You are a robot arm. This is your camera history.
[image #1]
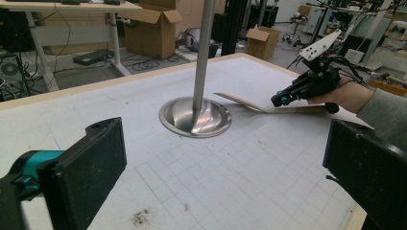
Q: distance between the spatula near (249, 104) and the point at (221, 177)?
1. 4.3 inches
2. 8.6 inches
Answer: 2.
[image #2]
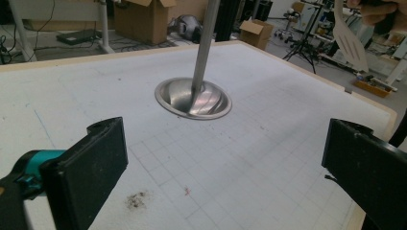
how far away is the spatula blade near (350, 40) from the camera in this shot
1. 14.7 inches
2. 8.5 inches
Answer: 1.
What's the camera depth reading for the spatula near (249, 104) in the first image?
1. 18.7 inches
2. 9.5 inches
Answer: 1.
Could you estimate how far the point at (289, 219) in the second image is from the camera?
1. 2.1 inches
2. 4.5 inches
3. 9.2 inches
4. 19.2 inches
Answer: 3.
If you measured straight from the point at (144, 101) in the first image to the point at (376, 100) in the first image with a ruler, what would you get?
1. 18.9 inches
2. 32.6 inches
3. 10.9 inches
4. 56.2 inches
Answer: 1.
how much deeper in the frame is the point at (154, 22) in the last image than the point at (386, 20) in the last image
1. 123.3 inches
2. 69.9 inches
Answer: 2.
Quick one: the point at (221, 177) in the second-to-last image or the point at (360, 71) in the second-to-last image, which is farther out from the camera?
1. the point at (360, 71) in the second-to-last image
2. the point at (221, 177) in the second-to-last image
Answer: 1.
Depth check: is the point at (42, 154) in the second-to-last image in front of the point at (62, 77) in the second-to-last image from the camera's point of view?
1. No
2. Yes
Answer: 2.
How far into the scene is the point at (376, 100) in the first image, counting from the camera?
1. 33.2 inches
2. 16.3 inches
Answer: 2.
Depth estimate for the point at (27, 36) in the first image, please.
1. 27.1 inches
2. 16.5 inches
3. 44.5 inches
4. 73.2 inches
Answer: 4.
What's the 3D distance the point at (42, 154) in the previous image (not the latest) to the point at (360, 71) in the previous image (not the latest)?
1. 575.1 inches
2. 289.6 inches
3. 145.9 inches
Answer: 3.
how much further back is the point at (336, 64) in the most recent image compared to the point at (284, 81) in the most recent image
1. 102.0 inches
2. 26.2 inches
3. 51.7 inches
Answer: 1.
